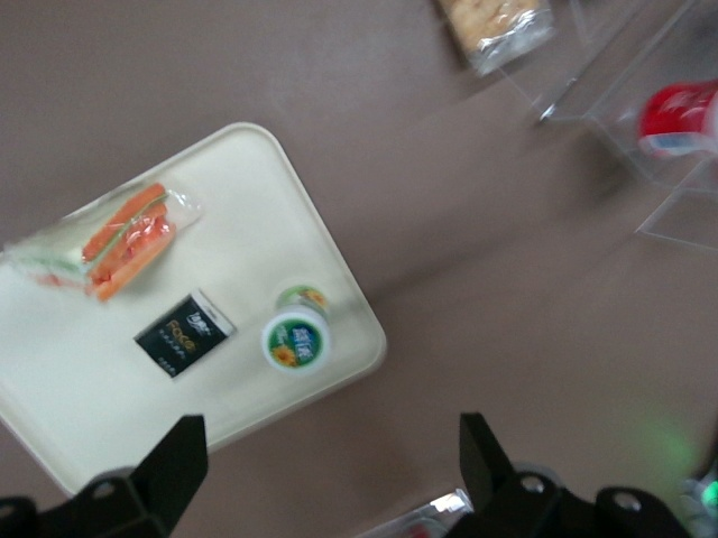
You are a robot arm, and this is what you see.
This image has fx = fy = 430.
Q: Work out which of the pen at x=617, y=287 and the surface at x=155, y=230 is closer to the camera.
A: not in the image
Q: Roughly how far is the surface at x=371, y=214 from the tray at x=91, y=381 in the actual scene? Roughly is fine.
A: 33 centimetres
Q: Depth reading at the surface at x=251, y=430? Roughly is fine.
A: 46 centimetres
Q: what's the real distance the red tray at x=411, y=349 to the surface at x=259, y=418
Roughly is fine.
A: can't see any red tray
